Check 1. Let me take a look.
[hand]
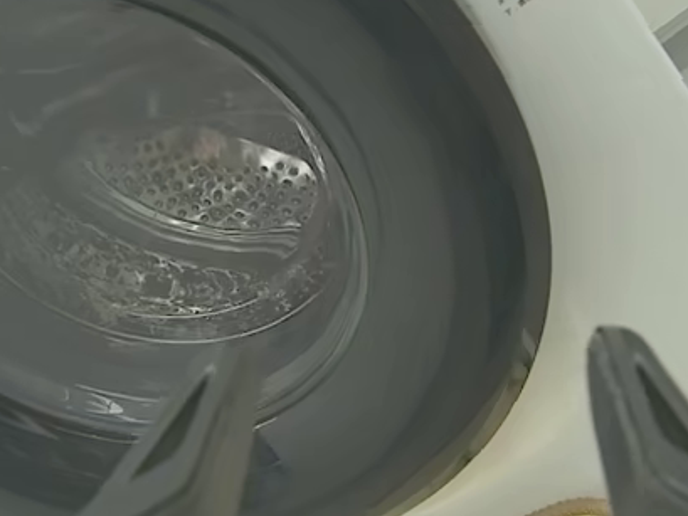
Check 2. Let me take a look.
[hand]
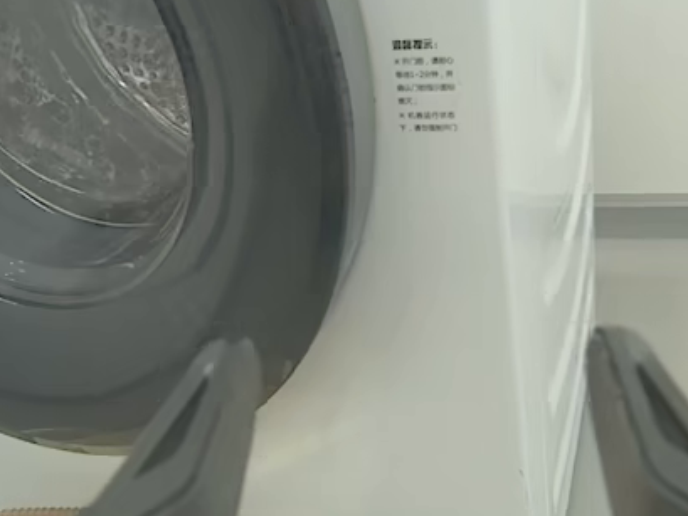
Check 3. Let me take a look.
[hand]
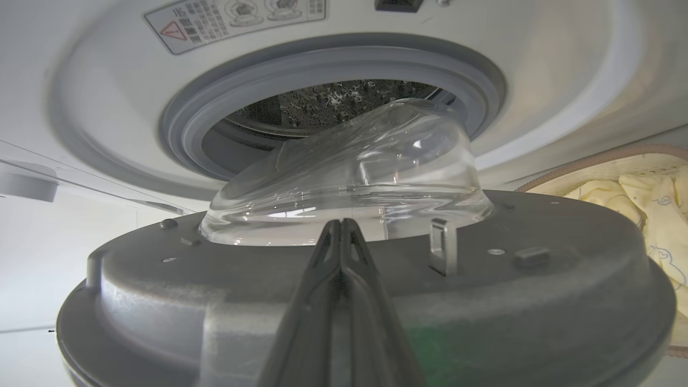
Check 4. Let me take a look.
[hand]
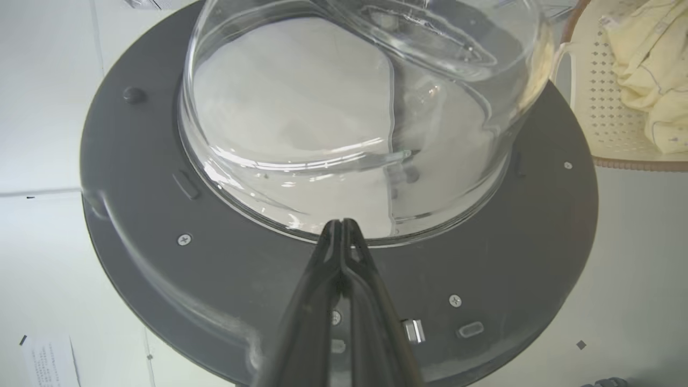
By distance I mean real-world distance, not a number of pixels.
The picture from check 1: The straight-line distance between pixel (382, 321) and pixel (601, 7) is 203mm.
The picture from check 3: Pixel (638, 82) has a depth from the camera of 173mm.
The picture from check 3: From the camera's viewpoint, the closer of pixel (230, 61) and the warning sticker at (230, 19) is the warning sticker at (230, 19).
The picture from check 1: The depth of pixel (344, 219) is 477mm.
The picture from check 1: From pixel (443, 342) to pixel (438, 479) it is 106mm.
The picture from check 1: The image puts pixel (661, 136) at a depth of 412mm.
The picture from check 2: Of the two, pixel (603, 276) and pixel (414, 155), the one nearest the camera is pixel (414, 155).
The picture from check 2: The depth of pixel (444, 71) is 384mm.
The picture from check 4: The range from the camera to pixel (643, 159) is 312mm.
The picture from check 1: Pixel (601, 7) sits 379mm from the camera.
